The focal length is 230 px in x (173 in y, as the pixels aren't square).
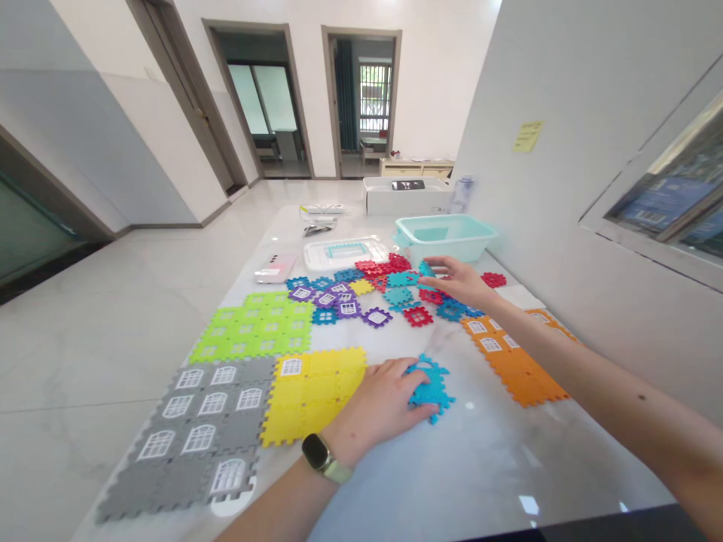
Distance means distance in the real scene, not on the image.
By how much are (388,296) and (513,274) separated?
0.345 m

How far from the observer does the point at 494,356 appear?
1.277 feet

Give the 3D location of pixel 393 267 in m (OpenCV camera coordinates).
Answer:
(0.086, -0.012, 0.602)

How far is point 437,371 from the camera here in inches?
14.60

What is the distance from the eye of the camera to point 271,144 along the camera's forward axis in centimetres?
526.4

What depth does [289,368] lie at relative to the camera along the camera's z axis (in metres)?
0.393

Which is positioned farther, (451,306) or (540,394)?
(451,306)

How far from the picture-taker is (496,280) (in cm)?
57.0

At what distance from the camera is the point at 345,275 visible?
59.1cm

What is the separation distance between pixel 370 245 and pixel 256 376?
500 millimetres

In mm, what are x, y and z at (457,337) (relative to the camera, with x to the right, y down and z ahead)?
(183, 167, 430)

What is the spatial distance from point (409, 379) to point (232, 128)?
3936mm

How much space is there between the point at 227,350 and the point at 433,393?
0.359 meters

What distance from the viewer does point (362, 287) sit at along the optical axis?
1.816 feet

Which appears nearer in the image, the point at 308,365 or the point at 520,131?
the point at 308,365

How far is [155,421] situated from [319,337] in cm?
25.1

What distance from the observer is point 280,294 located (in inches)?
21.78

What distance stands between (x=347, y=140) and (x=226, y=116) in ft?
14.103

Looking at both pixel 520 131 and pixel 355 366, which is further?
pixel 520 131

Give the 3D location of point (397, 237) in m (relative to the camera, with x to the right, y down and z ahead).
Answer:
(0.101, -0.120, 0.630)

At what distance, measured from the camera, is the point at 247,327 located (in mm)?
475
